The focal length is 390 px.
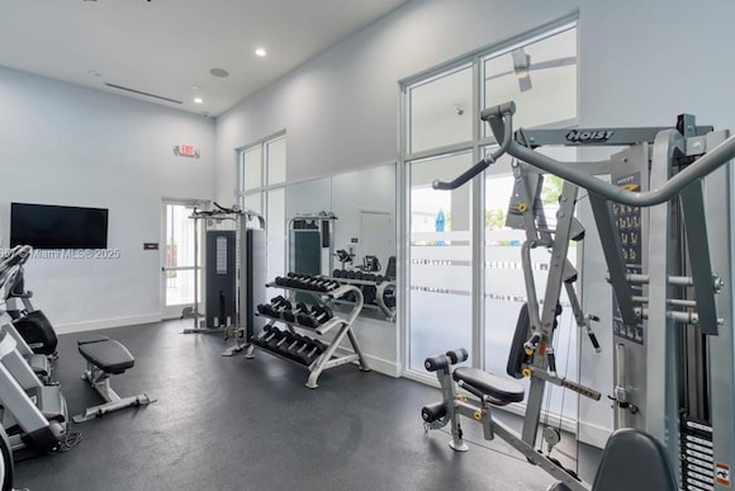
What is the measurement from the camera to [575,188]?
2017mm

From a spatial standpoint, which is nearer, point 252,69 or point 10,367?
point 10,367

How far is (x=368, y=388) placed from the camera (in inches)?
148

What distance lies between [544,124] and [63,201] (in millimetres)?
6793

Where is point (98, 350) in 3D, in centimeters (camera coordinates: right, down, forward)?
(-236, 92, 336)

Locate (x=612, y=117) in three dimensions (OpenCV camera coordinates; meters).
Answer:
(1.67, -0.87, 2.68)

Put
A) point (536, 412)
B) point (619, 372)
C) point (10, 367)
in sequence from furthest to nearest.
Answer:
point (10, 367) > point (536, 412) > point (619, 372)

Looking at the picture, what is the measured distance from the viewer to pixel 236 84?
242 inches

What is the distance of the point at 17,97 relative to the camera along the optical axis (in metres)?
5.69

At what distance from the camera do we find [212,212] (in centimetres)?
589

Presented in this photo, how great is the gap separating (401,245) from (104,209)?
5220 mm

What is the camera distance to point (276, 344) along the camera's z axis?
4.31 meters

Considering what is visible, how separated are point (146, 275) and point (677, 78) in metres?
7.45

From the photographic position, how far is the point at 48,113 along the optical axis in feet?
19.5

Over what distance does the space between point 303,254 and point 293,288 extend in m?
0.99

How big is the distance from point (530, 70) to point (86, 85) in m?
6.62

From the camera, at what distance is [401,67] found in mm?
4103

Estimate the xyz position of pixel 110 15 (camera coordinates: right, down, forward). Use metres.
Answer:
(-2.81, -2.51, 4.30)

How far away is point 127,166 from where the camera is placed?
667 centimetres

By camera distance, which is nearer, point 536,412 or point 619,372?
point 619,372

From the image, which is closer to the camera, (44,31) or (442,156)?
(442,156)

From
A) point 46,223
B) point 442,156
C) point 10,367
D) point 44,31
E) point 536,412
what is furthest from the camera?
point 46,223

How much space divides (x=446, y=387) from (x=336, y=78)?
3.88 m
